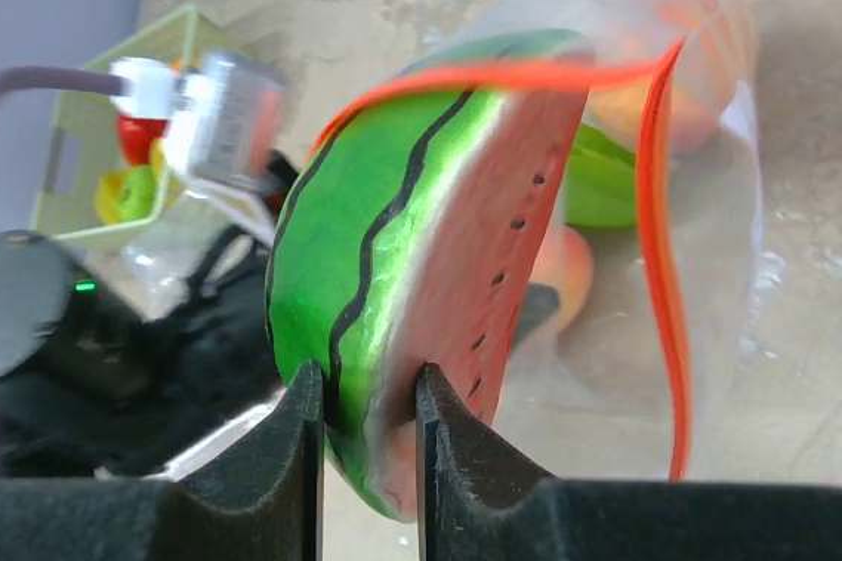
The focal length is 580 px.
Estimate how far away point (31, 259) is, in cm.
17.9
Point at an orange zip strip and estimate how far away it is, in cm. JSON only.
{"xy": [511, 74], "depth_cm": 12.4}
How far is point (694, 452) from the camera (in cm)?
28.2
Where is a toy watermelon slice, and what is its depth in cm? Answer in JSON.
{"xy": [419, 209], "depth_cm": 11.9}
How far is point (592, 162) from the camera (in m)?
0.282
